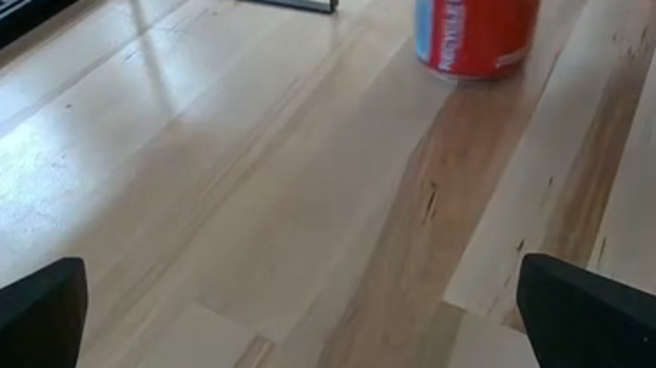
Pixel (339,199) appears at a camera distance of 27.3 centimeters.
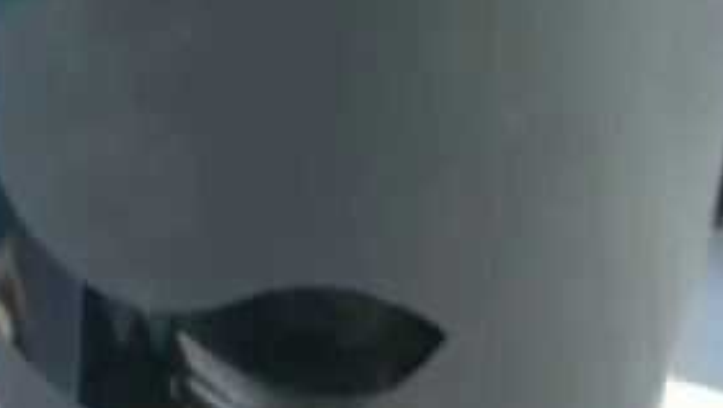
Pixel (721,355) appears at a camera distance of 213.8 centimeters.
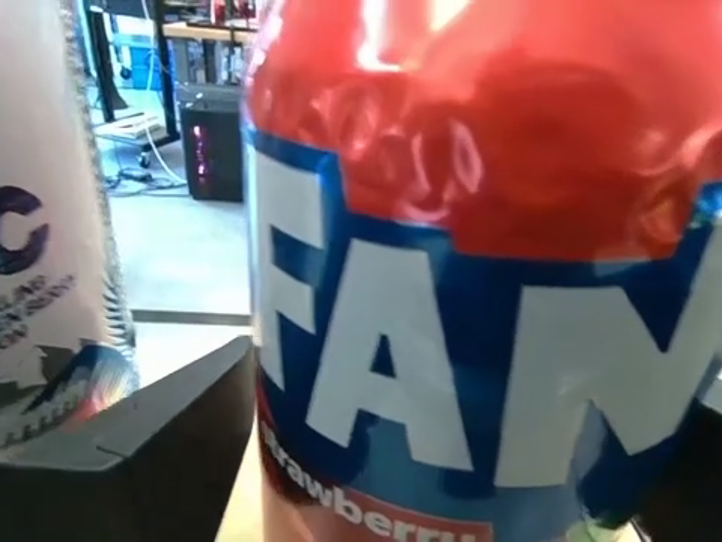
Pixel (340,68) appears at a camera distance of 5.4 centimeters.
